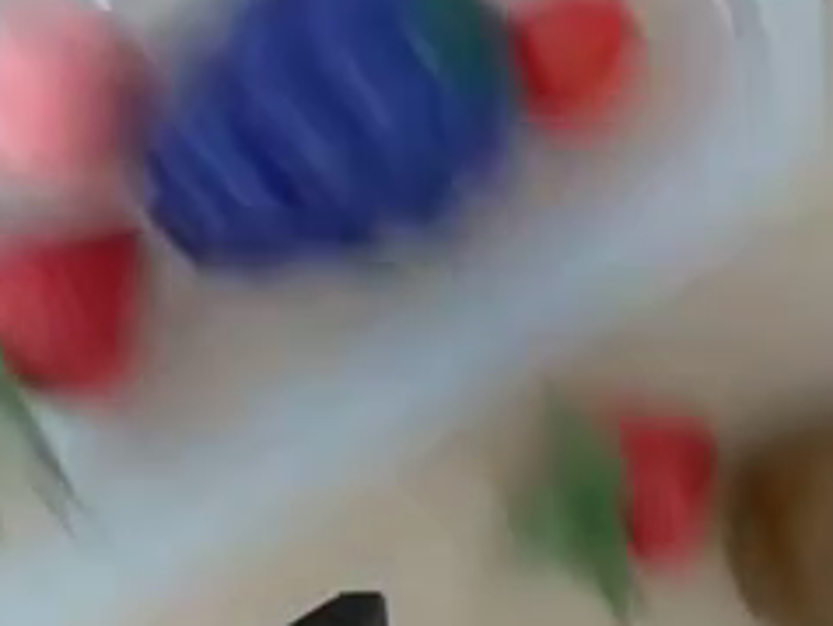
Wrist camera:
Grasp planning: width of the small red toy strawberry @ <614, 512>? Somewhere near 0.031 m.
